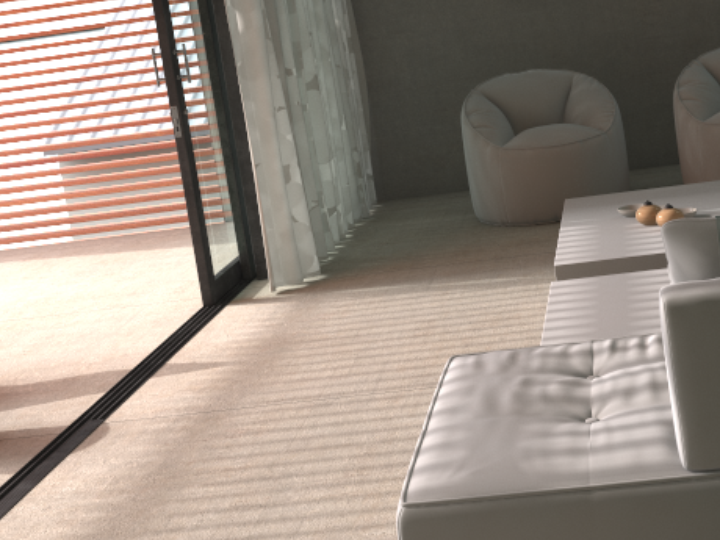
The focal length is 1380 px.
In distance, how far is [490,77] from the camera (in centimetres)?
884

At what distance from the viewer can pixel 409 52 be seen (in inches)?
350

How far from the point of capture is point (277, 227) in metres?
6.88

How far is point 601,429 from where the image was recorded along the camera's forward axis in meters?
3.11

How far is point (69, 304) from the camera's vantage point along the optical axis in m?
7.55

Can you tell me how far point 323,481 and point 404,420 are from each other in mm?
513

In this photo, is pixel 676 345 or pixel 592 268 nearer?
pixel 676 345

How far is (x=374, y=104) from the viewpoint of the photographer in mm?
9013

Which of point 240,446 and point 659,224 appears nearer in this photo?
point 240,446

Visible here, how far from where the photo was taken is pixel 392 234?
26.1 feet

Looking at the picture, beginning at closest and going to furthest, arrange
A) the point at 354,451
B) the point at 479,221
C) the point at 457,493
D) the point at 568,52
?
the point at 457,493 < the point at 354,451 < the point at 479,221 < the point at 568,52

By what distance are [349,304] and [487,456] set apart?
3.38m

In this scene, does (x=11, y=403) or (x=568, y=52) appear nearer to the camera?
(x=11, y=403)

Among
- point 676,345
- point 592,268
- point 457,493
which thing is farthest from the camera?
point 592,268

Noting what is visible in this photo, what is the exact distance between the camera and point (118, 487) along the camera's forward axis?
4.49 m

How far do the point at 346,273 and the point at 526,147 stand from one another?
48.4 inches

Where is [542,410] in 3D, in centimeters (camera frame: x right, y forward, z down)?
(43, 329, 33)

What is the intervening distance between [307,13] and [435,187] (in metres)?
1.82

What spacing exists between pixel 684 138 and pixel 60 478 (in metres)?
4.12

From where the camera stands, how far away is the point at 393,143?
356 inches

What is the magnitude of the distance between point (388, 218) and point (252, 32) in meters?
2.09

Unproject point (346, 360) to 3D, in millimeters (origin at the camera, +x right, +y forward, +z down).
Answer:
(-48, 5489, 349)

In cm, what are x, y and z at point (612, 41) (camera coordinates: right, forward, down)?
(161, 865, -145)
